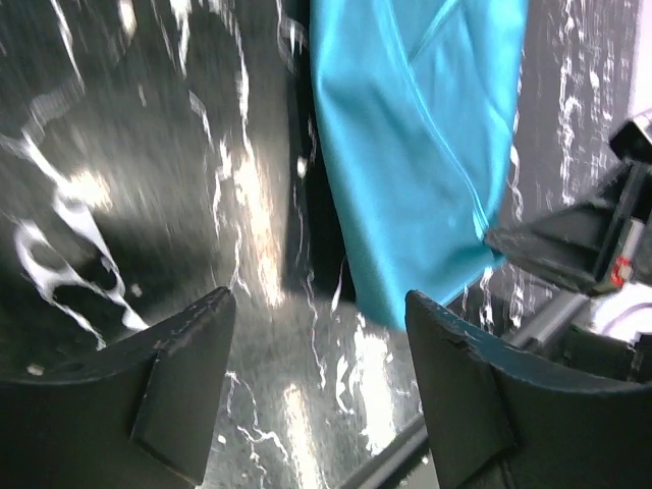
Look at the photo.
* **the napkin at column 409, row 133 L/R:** right
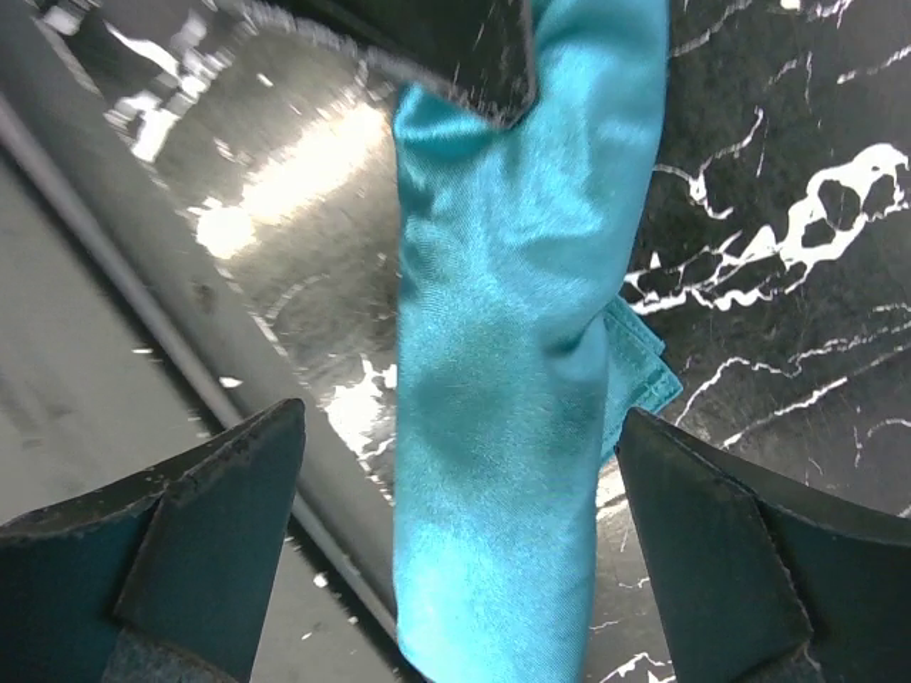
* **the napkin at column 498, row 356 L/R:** right
